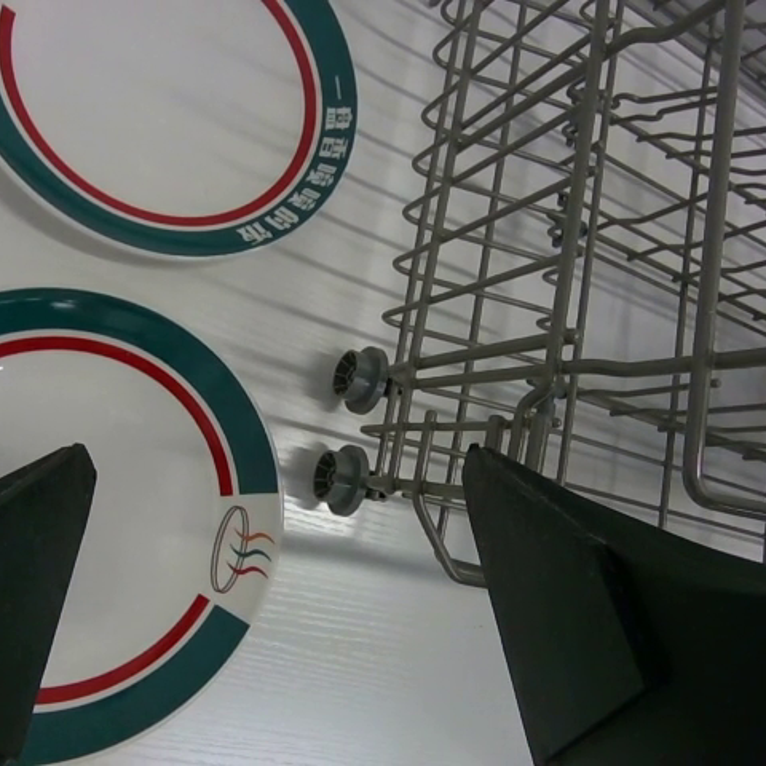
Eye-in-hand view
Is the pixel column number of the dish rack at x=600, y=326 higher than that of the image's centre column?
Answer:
yes
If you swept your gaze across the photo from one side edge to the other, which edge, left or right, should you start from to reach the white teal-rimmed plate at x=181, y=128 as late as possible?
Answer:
right
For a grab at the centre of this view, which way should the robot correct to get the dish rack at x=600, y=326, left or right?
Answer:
right
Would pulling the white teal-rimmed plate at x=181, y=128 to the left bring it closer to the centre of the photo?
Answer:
no
